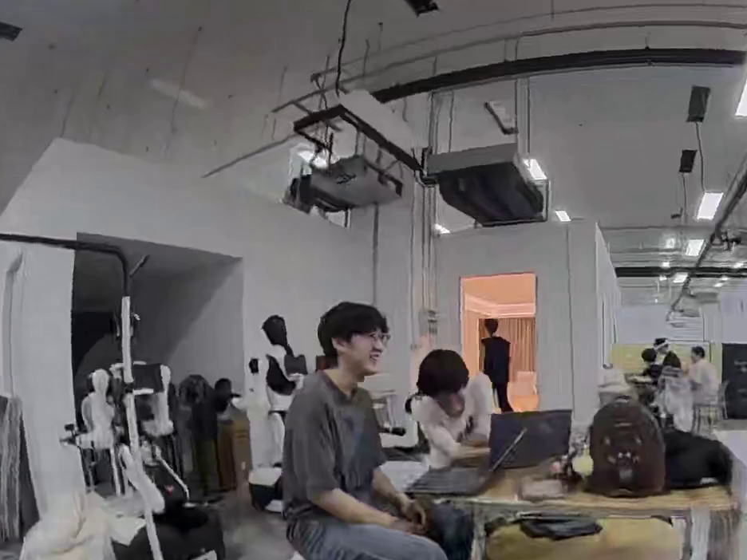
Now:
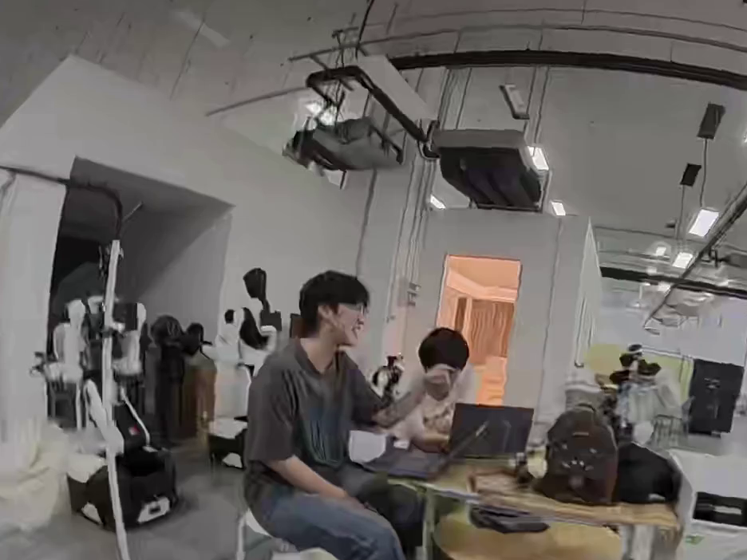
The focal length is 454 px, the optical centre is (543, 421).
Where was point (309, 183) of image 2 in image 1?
[313, 228]
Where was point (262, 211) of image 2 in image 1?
[272, 261]
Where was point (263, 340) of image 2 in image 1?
[291, 384]
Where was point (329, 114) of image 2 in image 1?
[321, 157]
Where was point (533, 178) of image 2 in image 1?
[533, 189]
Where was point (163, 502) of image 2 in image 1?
[210, 555]
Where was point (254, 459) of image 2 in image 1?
[296, 498]
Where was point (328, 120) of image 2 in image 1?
[321, 163]
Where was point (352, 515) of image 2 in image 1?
[398, 540]
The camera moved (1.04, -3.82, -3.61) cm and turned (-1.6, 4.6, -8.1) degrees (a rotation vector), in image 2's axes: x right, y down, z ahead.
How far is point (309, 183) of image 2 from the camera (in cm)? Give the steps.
Match in image 1: (313, 228)
Lens distortion: too large to triangulate
Depth: about 459.8 cm
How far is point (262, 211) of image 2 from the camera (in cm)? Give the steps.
Match in image 1: (272, 261)
Lens distortion: too large to triangulate
Depth: about 399.2 cm
